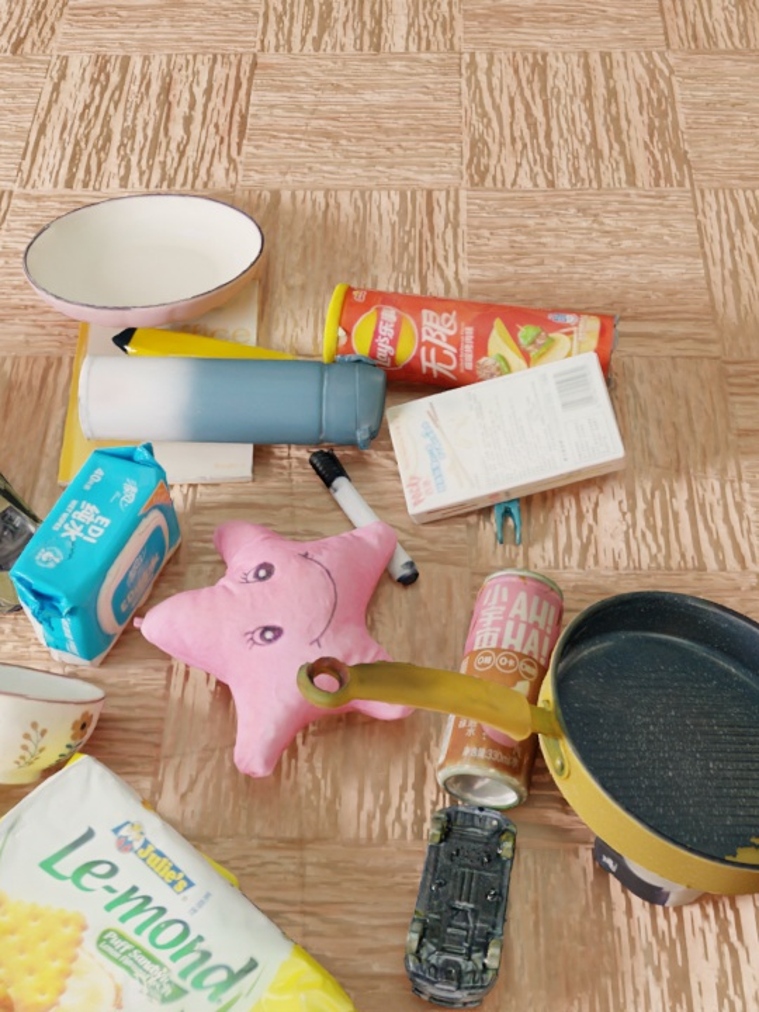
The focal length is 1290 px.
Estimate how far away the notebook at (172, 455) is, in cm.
100.6
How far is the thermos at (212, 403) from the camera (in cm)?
94.3
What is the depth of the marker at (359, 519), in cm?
91.9
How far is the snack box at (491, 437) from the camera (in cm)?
91.6
